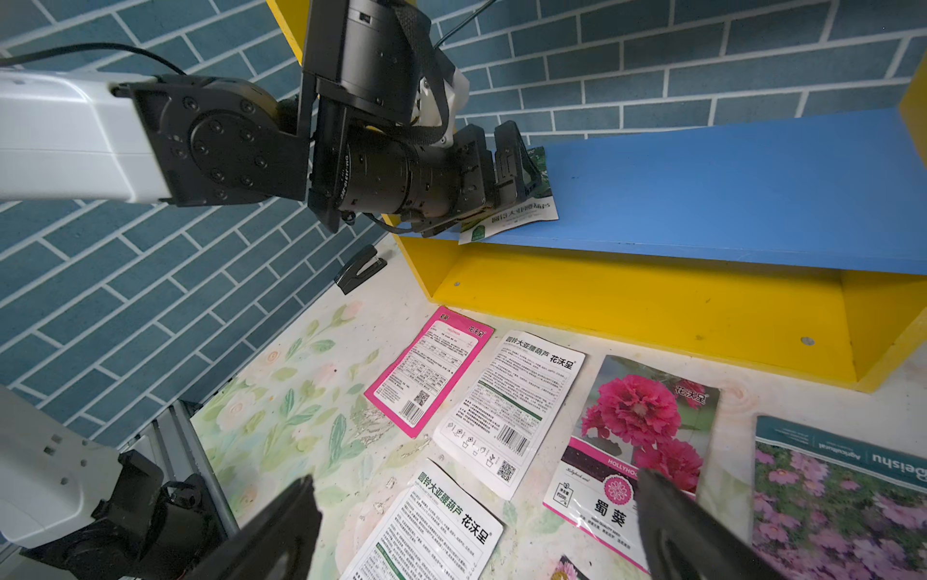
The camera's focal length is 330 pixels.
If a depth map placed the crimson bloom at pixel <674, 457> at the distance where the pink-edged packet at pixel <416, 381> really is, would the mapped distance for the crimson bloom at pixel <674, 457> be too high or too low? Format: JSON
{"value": "too high"}
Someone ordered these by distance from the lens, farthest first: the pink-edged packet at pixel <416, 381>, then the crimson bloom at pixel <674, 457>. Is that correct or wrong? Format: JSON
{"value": "correct"}
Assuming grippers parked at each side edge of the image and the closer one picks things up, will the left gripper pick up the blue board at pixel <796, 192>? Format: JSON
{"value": "no"}
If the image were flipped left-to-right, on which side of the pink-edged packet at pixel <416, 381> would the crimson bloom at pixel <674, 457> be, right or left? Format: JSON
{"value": "left"}
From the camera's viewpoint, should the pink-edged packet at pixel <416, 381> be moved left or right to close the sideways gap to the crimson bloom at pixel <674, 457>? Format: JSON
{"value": "right"}
